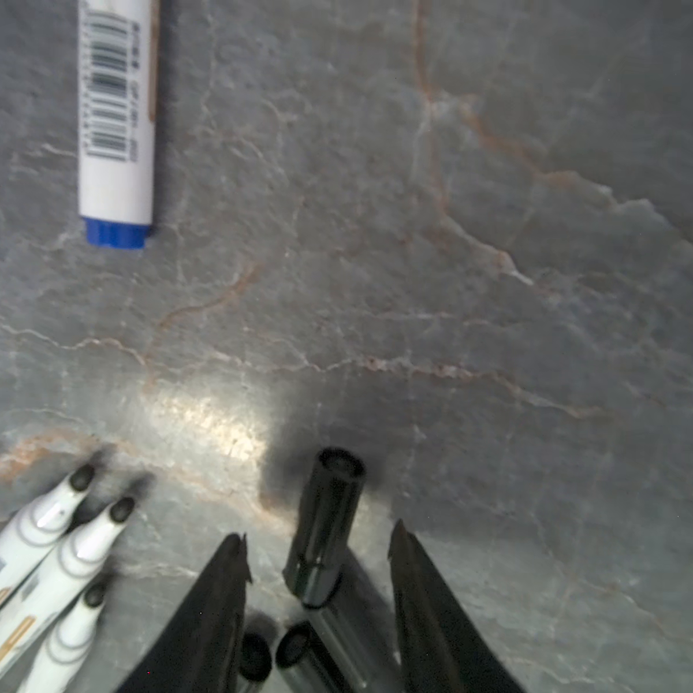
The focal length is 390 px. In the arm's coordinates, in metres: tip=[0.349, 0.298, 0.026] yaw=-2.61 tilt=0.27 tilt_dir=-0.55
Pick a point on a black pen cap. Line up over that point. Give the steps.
Black pen cap: pixel (324, 526)
Where the gripper would land: (314, 553)
Gap right in the image ≈ 0.002 m
Gap up in the image ≈ 0.007 m
Image right, in the arm's axes = (cos(yaw), sin(yaw)) = (cos(-2.61), sin(-2.61)) = (-0.862, -0.507)
Image up, in the arm's axes = (-sin(yaw), cos(yaw)) = (0.507, -0.862)
Move = gap right × image right + gap up × image up = 0.002 × (-0.862, -0.507) + 0.007 × (0.507, -0.862) = (0.002, -0.007) m
New position = tip + move = (0.349, 0.298) + (0.002, -0.007) = (0.351, 0.291) m
Distance to move = √(0.002² + (-0.007)²) = 0.007 m
Already lined up (within 0.02 m)? 0.007 < 0.02, so yes
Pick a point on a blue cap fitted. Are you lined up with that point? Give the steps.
Blue cap fitted: pixel (116, 119)
Where the gripper would land: (314, 553)
Gap right in the image ≈ -0.039 m
Gap up in the image ≈ 0.091 m
Image right, in the arm's axes = (cos(yaw), sin(yaw)) = (cos(-2.61), sin(-2.61)) = (-0.862, -0.507)
Image up, in the arm's axes = (-sin(yaw), cos(yaw)) = (0.507, -0.862)
Move = gap right × image right + gap up × image up = -0.039 × (-0.862, -0.507) + 0.091 × (0.507, -0.862) = (0.080, -0.059) m
New position = tip + move = (0.349, 0.298) + (0.080, -0.059) = (0.429, 0.239) m
Distance to move = √(0.080² + (-0.059)²) = 0.099 m
Lined up (within 0.02 m)? 0.099 ≥ 0.02, so no
